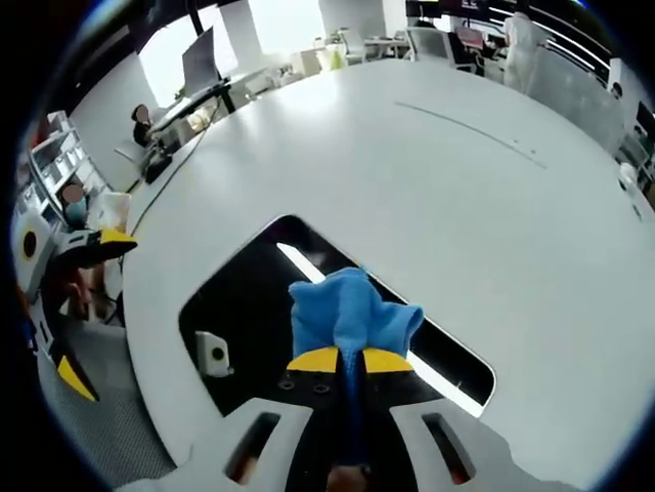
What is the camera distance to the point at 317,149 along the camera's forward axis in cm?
26.9

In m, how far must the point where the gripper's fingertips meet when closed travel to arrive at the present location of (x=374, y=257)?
0.066

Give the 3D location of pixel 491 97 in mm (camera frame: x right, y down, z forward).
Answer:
(406, -414, 368)

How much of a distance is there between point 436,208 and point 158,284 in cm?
32.2

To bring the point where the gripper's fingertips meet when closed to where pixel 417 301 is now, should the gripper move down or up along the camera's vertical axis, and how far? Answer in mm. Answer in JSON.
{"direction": "up", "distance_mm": 19}

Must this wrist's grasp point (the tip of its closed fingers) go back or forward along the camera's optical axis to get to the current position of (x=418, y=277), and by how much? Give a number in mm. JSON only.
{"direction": "forward", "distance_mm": 27}

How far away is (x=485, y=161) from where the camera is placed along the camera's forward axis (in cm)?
21.7

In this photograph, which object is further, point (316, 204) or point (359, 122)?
point (359, 122)

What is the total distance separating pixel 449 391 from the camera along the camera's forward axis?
10.3 cm

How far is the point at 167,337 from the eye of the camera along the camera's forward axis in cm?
15.3

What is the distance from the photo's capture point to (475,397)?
96mm

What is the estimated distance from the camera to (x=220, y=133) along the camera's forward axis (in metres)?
0.409

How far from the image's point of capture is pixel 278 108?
419mm

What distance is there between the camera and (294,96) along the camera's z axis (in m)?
0.456

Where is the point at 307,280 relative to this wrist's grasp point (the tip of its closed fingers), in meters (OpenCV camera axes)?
(-0.037, -0.033, 0.034)

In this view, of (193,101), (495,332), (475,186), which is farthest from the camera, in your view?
(193,101)

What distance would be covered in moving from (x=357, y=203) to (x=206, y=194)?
0.225 meters

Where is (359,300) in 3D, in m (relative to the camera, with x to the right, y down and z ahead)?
(0.010, 0.028, 0.118)

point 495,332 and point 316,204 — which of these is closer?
point 495,332

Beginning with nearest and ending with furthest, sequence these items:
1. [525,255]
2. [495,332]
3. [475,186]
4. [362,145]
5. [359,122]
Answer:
[495,332], [525,255], [475,186], [362,145], [359,122]

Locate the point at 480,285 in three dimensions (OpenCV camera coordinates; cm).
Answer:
(10.7, 2.7, 14.1)

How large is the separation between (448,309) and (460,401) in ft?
0.220

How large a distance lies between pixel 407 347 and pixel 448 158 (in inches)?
8.82

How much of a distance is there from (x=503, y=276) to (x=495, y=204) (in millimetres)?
83

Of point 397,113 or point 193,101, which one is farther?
point 193,101

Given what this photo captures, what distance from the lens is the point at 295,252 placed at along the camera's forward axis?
177 mm

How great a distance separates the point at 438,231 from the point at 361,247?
0.224 feet
